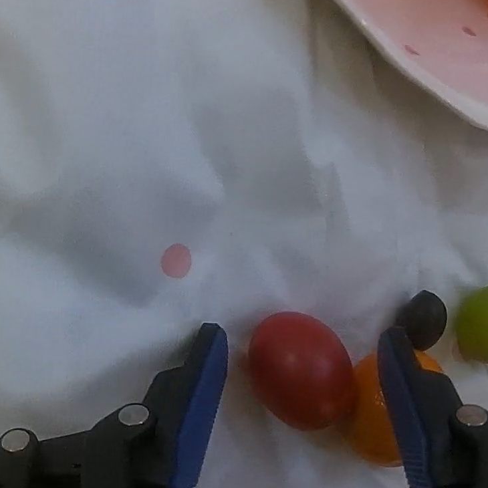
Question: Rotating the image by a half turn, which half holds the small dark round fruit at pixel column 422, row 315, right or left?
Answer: left

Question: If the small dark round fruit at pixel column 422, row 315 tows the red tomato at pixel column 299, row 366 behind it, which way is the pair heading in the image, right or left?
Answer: right

